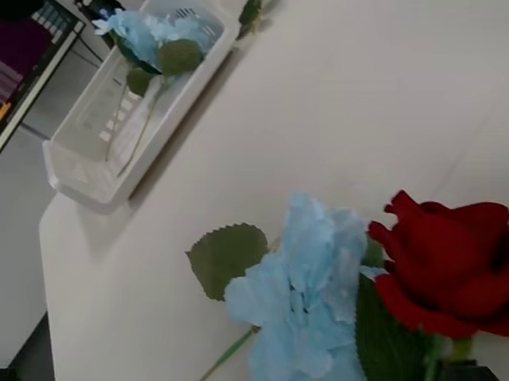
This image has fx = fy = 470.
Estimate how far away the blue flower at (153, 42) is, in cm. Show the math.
Physical size ≈ 8.5 cm
Edge pixels: (151, 66), (156, 16)
Apparent size = √((156 − 151)² + (66 − 16)²) = 50 px
Distance from the camera = focal length × physical size ÷ apparent size = 470 × 8.5 ÷ 50 = 79.9 cm
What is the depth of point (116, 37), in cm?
77.0
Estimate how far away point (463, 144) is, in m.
0.331
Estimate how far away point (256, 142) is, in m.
0.541
